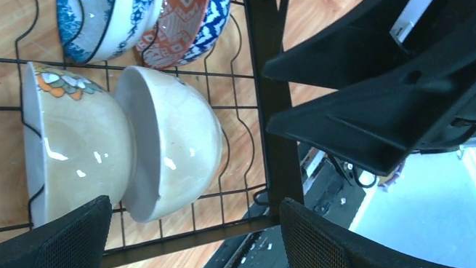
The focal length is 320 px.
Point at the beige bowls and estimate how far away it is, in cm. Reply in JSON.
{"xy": [179, 151], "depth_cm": 19.5}
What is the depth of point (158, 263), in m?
0.310
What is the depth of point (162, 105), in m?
0.192
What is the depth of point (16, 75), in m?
0.259
